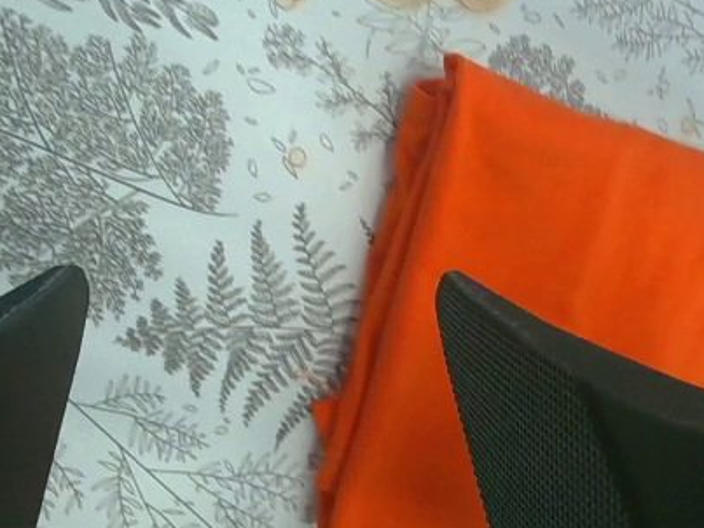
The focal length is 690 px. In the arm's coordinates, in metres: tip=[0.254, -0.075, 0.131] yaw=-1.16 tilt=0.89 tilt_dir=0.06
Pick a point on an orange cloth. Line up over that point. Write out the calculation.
Orange cloth: at (650, 245)
Spot straight below the gripper: (139, 233)
Error right in the image: about 0.229 m
Error up in the image: about -0.010 m
Image right, in the arm's axes = (cos(yaw), sin(yaw)) = (cos(-1.16), sin(-1.16)) = (0.399, -0.917)
Image up, in the arm's axes = (-sin(yaw), cos(yaw)) = (0.917, 0.399)
Move = error right * image right + error up * image up = 0.229 * (0.399, -0.917) + (-0.010) * (0.917, 0.399) = (0.082, -0.214) m
Target = tip + move = (0.254, -0.075) + (0.082, -0.214) = (0.336, -0.289) m
Distance to move = sqrt(0.082^2 + (-0.214)^2) = 0.229 m
Lined up already (within 0.02 m)? 0.229 >= 0.02, so no
